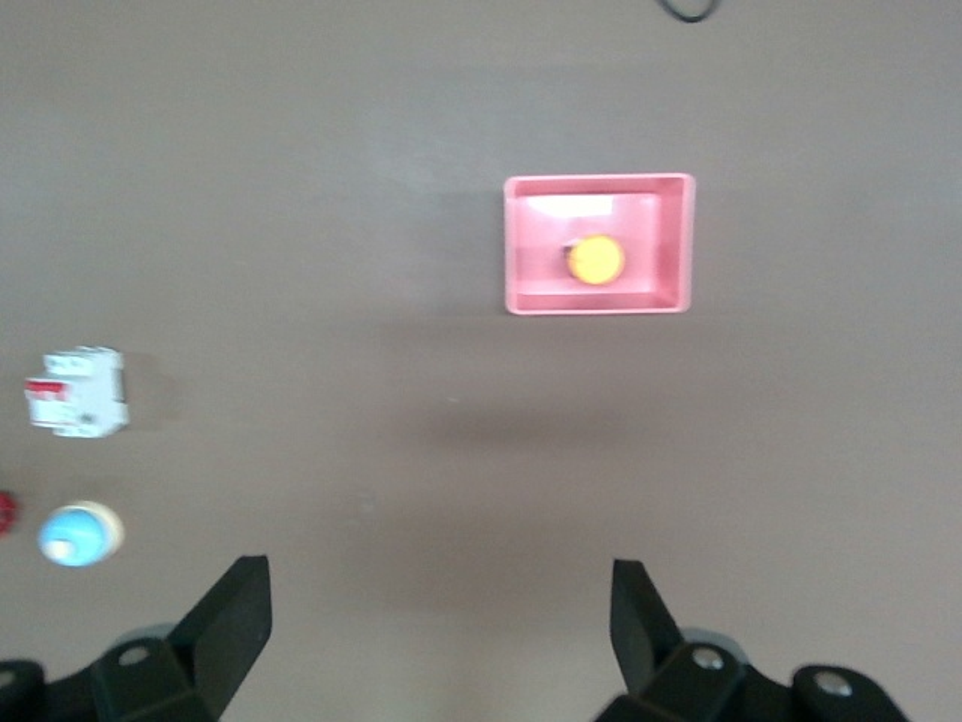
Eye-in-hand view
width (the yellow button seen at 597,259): 4 cm
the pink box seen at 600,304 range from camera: 52 cm
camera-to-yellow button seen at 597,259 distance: 45 cm
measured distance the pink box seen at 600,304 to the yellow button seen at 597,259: 8 cm
